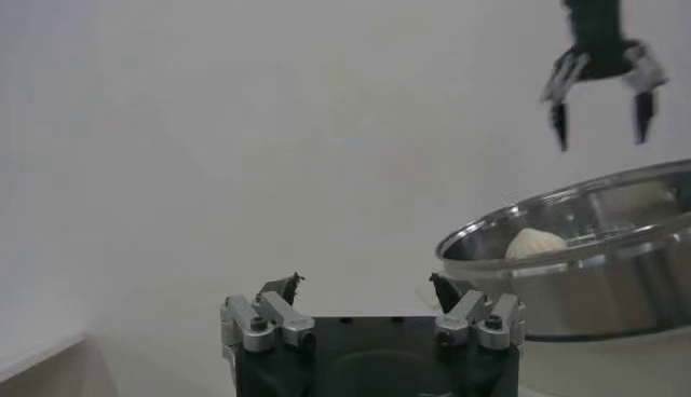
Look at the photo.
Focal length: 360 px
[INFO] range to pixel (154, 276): 0.65 metres
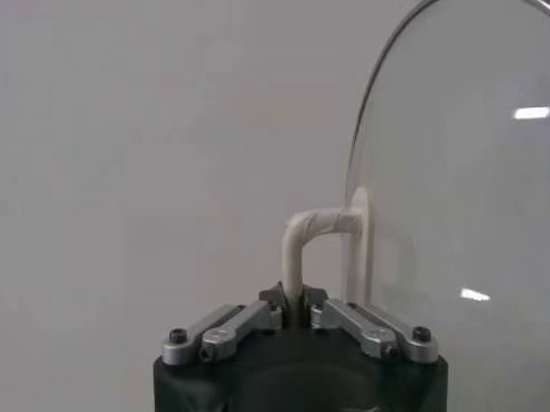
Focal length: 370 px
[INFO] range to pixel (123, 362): 0.60 metres
